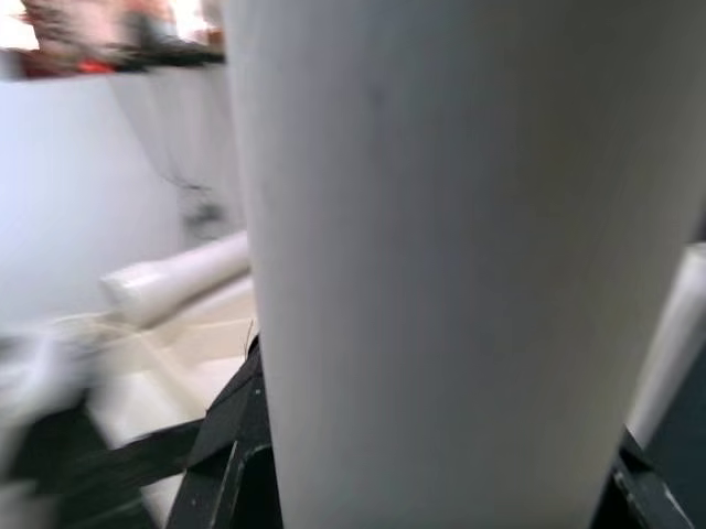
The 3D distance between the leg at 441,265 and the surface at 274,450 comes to 4 cm.
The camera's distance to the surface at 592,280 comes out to 5 cm.
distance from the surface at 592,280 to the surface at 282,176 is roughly 4 cm
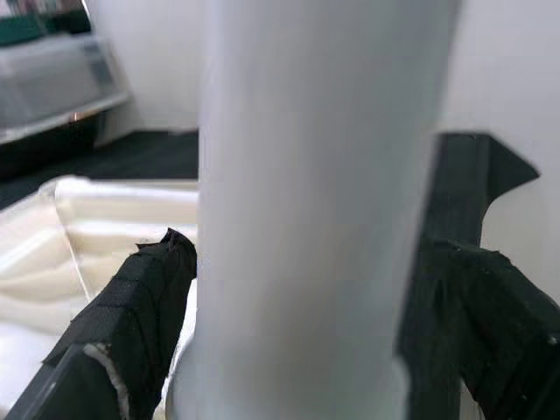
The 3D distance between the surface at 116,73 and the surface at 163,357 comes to 89 cm.
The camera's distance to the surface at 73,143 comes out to 77 cm.
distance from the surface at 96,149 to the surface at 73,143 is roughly 5 cm
